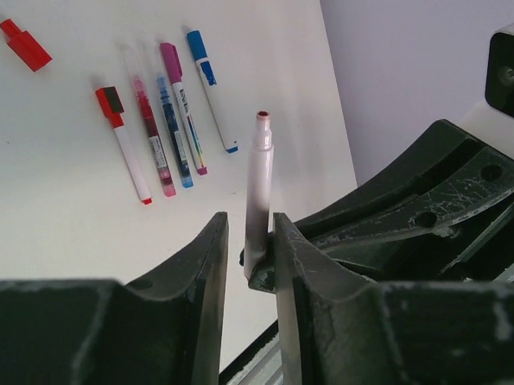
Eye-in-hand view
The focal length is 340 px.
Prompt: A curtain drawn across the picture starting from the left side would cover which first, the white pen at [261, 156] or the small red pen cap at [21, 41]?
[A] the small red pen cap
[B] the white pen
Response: A

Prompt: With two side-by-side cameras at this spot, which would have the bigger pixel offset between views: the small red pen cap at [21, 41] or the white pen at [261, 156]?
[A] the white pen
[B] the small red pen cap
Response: A

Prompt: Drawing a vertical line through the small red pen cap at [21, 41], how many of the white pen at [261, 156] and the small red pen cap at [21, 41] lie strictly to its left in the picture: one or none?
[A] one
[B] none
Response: B

